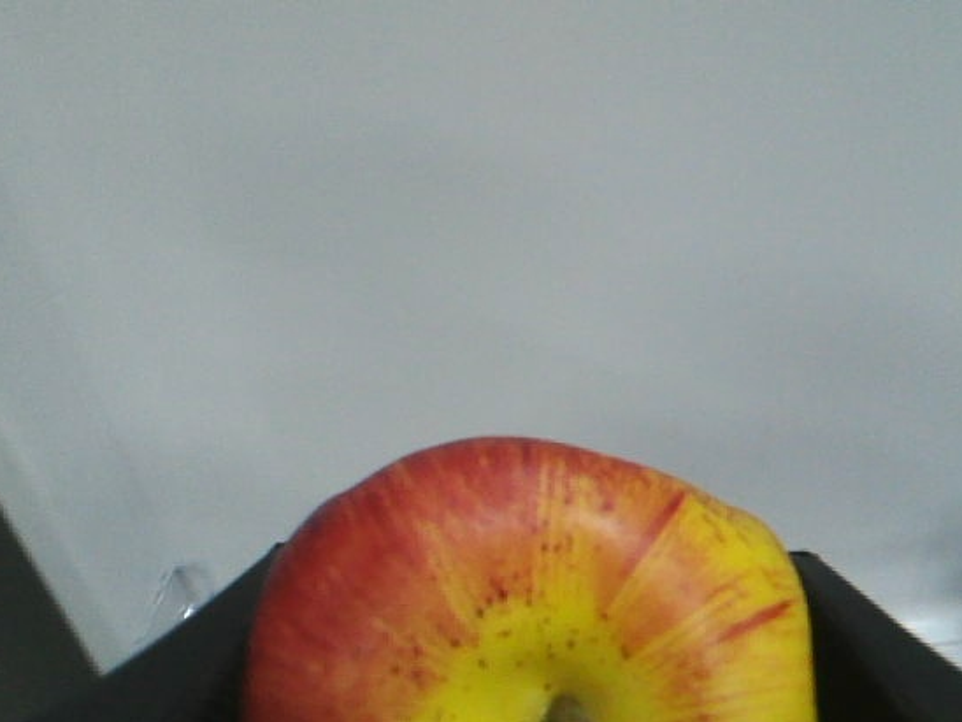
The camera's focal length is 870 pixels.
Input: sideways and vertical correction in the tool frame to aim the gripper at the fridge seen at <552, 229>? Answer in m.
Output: 0.003 metres to the right; 0.032 metres up
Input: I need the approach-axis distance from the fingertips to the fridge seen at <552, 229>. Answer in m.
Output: 0.112 metres
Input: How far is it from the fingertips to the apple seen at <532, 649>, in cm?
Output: 3.6 centimetres
